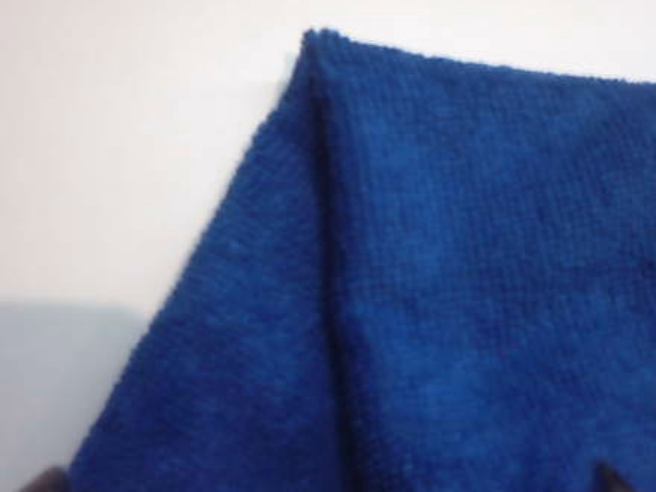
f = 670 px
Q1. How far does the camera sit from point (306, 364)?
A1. about 0.121 meters

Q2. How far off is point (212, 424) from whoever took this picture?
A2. about 0.116 meters

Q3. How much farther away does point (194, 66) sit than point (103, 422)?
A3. about 0.034 meters

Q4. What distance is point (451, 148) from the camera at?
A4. about 0.133 meters

